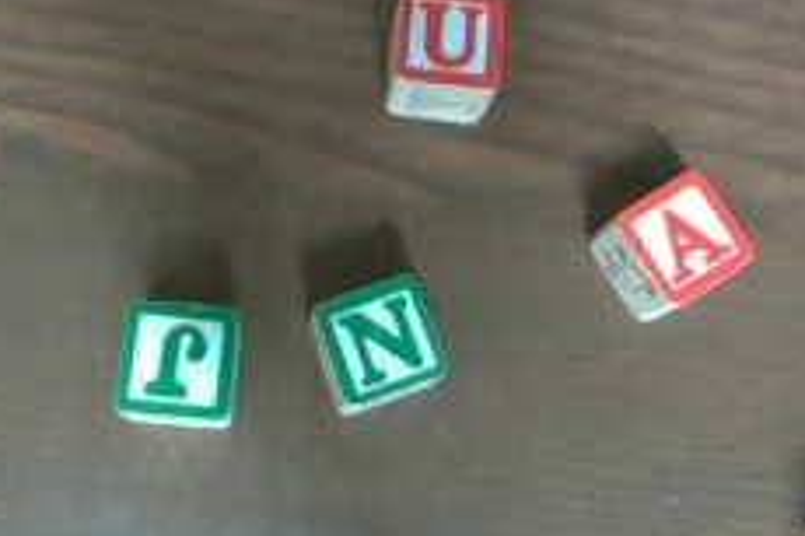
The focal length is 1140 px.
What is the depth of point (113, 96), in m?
0.354
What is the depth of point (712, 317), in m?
0.342
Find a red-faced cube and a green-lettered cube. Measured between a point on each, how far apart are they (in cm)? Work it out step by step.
Red-faced cube: at (670, 250), depth: about 31.6 cm
Green-lettered cube: at (180, 345), depth: about 30.2 cm
Offset across the image: about 13.6 cm
Depth offset = 31.6 - 30.2 = 1.4 cm
Distance = sqrt(offset across the image^2 + depth offset^2) = sqrt(13.6^2 + 1.4^2) = 13.7 cm
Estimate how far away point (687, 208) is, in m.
0.319
